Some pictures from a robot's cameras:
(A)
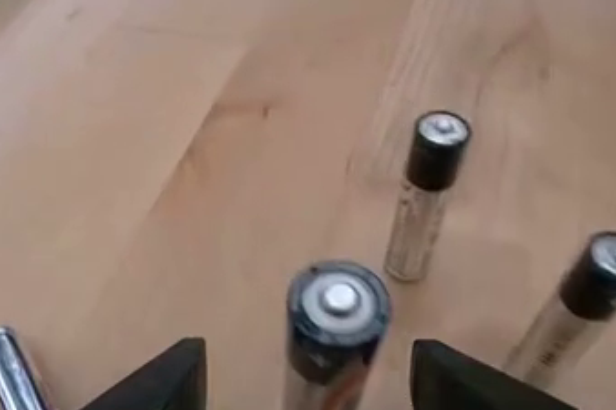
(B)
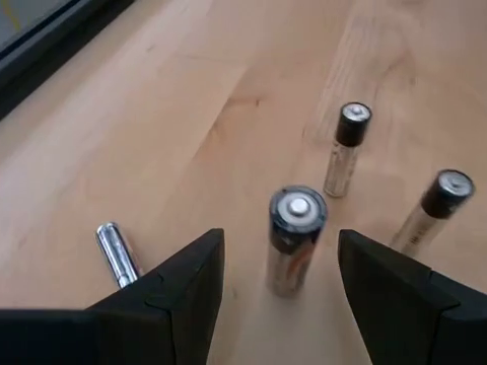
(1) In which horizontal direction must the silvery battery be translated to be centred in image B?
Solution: right
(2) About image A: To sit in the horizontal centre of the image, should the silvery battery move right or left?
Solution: right
